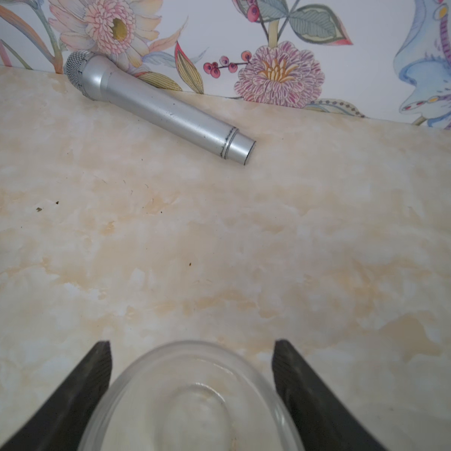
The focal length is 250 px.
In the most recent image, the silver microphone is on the left.
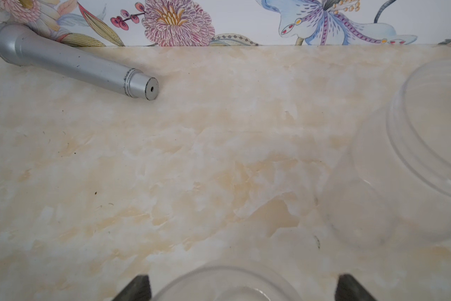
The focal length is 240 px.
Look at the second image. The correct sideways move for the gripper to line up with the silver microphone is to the left.
